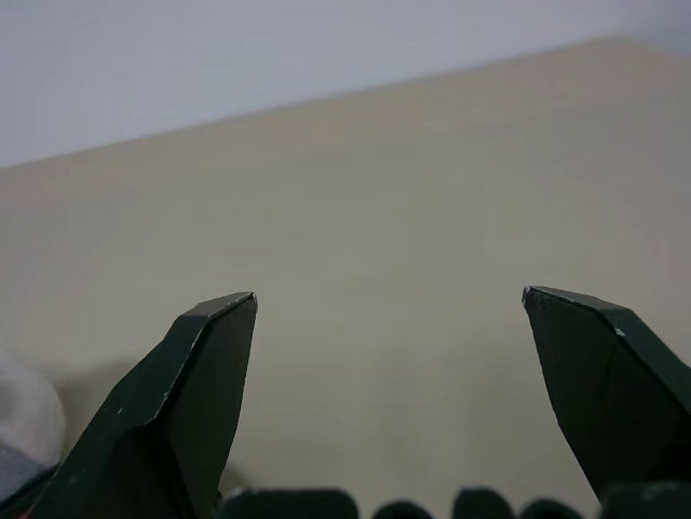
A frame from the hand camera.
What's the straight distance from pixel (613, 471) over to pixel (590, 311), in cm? 2.7
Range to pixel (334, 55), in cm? 55.5
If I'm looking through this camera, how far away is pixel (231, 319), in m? 0.085
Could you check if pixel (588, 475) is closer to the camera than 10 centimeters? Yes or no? yes
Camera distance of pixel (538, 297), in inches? 3.8
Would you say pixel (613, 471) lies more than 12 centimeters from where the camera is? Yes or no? no
